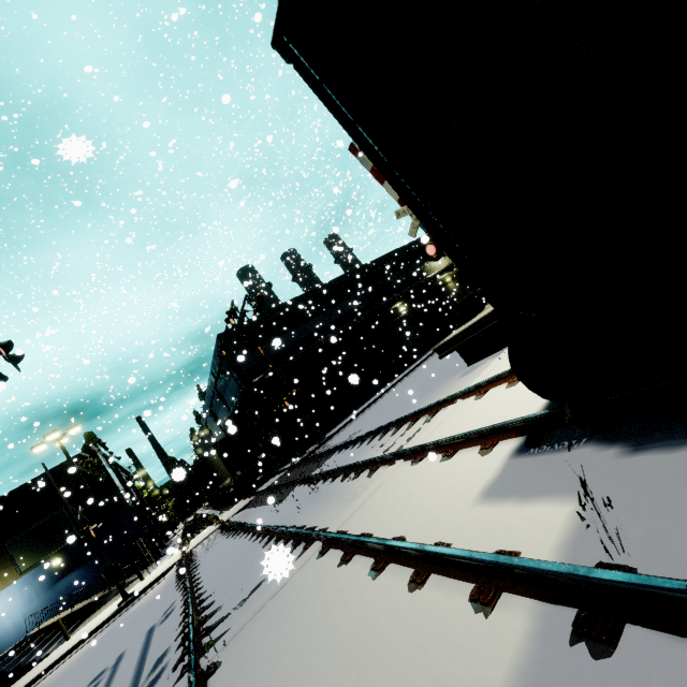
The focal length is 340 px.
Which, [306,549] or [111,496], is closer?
[306,549]

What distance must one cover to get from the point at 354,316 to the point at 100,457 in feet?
82.0

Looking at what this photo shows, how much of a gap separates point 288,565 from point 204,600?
7.39 meters

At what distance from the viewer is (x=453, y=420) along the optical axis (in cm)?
657

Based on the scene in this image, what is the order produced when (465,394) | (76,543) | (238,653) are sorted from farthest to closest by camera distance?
(76,543)
(465,394)
(238,653)

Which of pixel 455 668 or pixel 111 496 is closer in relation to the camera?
pixel 455 668

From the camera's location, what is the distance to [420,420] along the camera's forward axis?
8.87m

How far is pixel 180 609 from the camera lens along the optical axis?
318 inches

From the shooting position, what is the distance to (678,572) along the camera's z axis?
5.43 feet

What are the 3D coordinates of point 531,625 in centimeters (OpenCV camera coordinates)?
(105, 157, 191)

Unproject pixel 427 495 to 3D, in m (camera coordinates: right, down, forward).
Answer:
(1.06, 1.91, 4.31)

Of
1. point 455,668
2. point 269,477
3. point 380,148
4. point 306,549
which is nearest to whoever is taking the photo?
point 455,668

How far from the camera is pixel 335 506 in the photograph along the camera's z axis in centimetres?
725

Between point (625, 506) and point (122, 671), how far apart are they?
404 inches

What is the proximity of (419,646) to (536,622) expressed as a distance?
2.76 ft

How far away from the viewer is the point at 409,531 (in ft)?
12.5

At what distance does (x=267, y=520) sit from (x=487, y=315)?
33.5 ft

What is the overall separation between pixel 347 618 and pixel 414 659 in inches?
43.1

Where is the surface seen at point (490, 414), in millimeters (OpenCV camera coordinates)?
(2316, 1128, 5430)

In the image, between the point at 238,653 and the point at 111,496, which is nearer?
the point at 238,653

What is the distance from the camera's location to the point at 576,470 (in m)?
2.83

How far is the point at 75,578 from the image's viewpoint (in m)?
25.8

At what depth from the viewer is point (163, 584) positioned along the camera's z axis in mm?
14766
